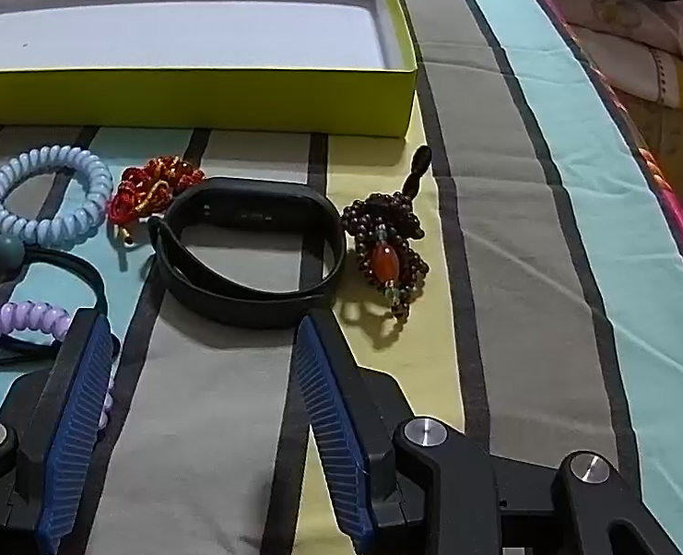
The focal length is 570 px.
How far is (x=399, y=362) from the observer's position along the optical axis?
6.86 inches

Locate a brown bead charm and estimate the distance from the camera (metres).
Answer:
(382, 232), 0.180 metres

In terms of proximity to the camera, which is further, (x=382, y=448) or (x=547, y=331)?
(x=547, y=331)

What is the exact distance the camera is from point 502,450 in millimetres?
156

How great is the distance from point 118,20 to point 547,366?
0.298 meters

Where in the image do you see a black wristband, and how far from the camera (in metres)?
(251,253), 0.197 metres

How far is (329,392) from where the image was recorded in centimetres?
9.9

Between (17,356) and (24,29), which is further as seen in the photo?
(24,29)

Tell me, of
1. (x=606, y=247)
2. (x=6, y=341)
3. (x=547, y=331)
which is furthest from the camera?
(x=606, y=247)

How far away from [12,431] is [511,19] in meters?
0.353

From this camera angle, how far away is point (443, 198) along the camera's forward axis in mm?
221

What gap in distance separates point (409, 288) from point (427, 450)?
0.362ft

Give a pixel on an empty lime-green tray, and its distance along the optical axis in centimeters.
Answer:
[131,105], 22.6 centimeters

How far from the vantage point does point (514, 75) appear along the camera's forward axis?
286 mm

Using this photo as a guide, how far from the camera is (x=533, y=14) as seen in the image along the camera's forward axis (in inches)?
13.08

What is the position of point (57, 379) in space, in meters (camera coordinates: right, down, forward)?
(-0.048, 0.019, 0.089)

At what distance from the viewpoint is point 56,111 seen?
0.737 feet

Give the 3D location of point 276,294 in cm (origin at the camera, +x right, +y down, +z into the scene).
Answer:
(-1.9, 0.5, 17.0)

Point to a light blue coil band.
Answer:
(46,190)

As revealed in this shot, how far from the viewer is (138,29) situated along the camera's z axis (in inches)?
11.41
